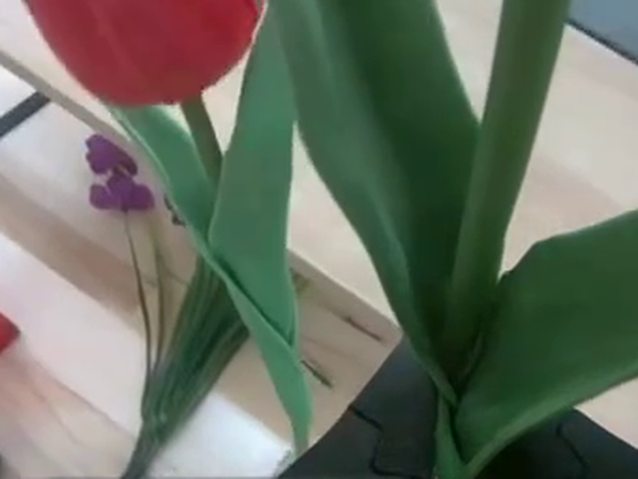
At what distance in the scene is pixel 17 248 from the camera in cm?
37.7

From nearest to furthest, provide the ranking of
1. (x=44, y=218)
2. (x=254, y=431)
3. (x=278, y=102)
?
1. (x=278, y=102)
2. (x=254, y=431)
3. (x=44, y=218)

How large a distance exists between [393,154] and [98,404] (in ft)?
0.988

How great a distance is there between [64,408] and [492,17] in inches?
11.91

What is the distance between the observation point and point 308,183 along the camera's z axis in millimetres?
245

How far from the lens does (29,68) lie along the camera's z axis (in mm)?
257

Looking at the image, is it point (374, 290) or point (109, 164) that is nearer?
point (374, 290)

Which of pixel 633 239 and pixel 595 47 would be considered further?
pixel 595 47

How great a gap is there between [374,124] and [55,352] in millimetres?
316

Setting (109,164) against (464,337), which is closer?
(464,337)

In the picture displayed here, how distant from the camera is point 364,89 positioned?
0.269 ft

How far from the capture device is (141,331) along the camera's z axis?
360 millimetres

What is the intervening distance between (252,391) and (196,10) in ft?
0.933

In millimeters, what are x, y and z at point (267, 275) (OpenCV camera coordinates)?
(-12, 8, 145)

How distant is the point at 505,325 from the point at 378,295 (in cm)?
14.2

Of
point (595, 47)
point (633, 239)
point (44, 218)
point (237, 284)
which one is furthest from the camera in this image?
point (44, 218)

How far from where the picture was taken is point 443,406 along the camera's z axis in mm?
83

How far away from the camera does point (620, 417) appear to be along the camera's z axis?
20.9 centimetres

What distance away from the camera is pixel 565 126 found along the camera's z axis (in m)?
0.275

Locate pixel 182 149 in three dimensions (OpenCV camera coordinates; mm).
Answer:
(-32, -21, 149)

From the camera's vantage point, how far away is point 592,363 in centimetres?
7.4

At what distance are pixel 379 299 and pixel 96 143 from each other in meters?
0.261

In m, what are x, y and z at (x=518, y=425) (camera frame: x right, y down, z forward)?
(0.023, 0.022, 0.069)
